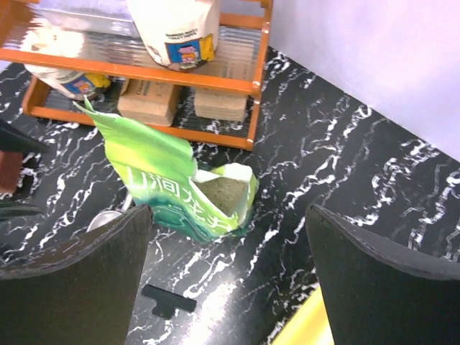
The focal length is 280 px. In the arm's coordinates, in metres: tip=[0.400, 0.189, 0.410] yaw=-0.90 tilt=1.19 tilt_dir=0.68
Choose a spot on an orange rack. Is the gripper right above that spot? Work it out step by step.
Orange rack: at (144, 74)
Going straight down, the gripper lands at: (238, 252)
Error right in the image ≈ -0.147 m
Error up in the image ≈ 0.270 m
Image right, in the arm's axes = (cos(yaw), sin(yaw)) = (cos(-0.90), sin(-0.90)) = (0.622, -0.783)
Image up, in the arm's axes = (-sin(yaw), cos(yaw)) = (0.783, 0.622)
Move = error right * image right + error up * image up = -0.147 * (0.622, -0.783) + 0.270 * (0.783, 0.622) = (0.120, 0.283) m
New position = tip + move = (0.400, 0.189) + (0.120, 0.283) = (0.520, 0.472) m
Length of the move = sqrt(0.120^2 + 0.283^2) = 0.307 m
Lined up (within 0.02 m)? 0.307 >= 0.02, so no
